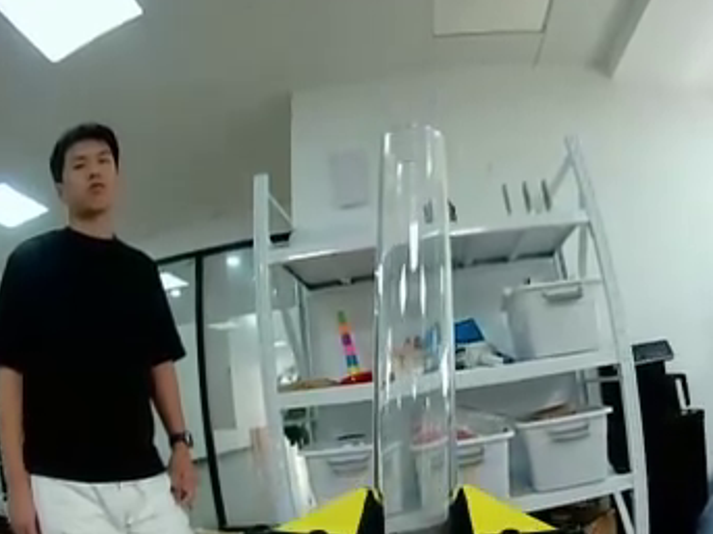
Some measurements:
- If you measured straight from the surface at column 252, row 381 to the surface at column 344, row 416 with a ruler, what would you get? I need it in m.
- ~1.670 m
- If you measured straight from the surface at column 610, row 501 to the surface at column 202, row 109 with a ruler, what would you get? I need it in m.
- ~2.775 m
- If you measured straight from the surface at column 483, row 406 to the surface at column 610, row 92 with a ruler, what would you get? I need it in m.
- ~1.765 m
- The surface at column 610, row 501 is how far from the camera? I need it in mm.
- ~1226 mm
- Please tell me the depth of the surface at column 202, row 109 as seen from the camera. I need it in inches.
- ~92.5 in
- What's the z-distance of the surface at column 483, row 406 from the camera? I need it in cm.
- ~164.2 cm
